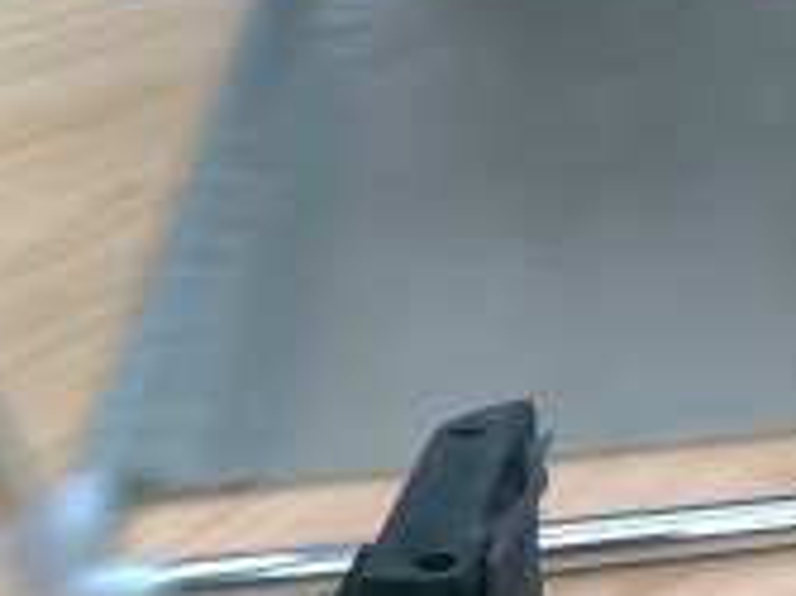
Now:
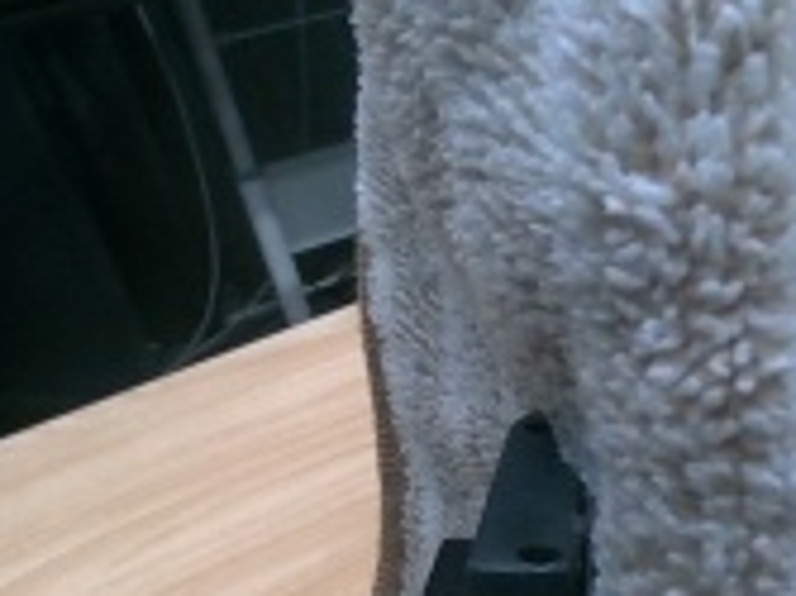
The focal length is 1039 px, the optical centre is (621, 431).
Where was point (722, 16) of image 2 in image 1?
out of view
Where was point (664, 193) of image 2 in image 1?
out of view
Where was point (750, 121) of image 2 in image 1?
out of view
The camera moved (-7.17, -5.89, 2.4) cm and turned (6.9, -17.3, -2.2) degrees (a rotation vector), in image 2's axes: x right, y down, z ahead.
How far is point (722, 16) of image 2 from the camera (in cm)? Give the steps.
Match in image 1: out of view, so can't triangulate
Depth ≈ 6.5 cm
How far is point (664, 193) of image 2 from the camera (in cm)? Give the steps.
Match in image 1: out of view, so can't triangulate
Depth ≈ 6.9 cm
